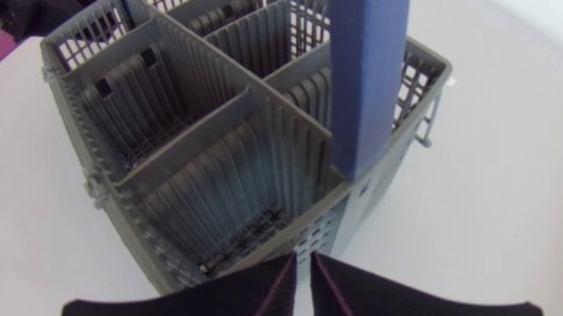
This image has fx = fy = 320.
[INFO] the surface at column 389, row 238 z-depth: 20.7 cm
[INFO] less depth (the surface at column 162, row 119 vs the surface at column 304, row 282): The surface at column 304, row 282
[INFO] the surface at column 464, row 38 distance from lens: 33.5 cm
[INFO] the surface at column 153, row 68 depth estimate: 20.4 cm
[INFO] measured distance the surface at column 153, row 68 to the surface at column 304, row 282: 17.4 cm
